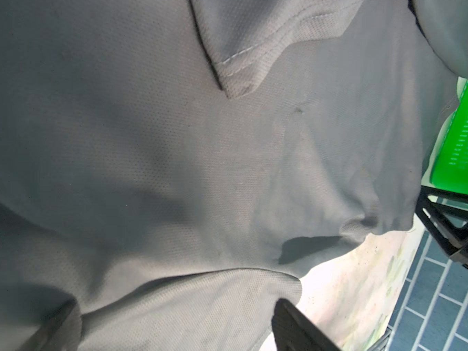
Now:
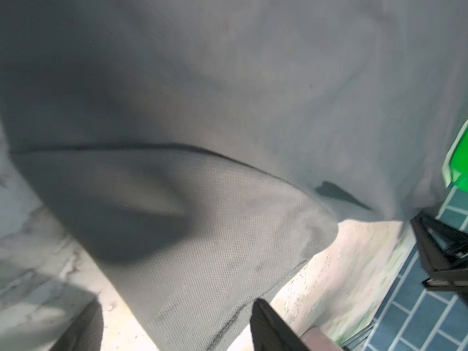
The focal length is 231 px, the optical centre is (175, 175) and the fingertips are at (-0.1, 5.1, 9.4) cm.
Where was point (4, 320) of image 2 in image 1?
out of view
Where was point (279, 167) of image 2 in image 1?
[231, 259]
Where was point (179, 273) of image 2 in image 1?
out of view
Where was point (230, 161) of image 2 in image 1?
[180, 279]
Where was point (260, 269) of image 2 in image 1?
[236, 336]
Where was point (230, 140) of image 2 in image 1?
[177, 264]
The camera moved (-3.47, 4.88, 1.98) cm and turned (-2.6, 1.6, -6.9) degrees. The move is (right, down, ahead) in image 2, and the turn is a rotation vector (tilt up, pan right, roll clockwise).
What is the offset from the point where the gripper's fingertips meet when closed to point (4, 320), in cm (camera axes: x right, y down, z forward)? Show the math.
In image 1: out of view, so can't triangulate
Estimated depth ≈ 7.6 cm
Right of the camera ≈ -5.6 cm
Down from the camera ≈ 4.5 cm
Offset = (right, down, depth) - fingertips = (-5.6, 4.5, 7.6) - (-0.1, 5.1, 9.4) = (-5.5, -0.6, -1.8) cm
Would the fingertips close on that exact spot? no
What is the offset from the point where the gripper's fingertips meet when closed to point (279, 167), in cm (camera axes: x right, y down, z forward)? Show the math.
In image 1: (231, 259)
Lens distortion: small, but non-square pixels can throw off triangulation
Estimated depth ≈ 12.1 cm
Right of the camera = (x - centre x) · depth / focal length = (279 - 175) · 12.1 / 231 = 5.4 cm
Down from the camera = (y - centre y) · depth / focal length = (167 - 175) · 12.1 / 231 = -0.4 cm
Offset = (right, down, depth) - fingertips = (5.4, -0.4, 12.1) - (-0.1, 5.1, 9.4) = (5.5, -5.5, 2.7) cm
Would the fingertips close on that exact spot? no
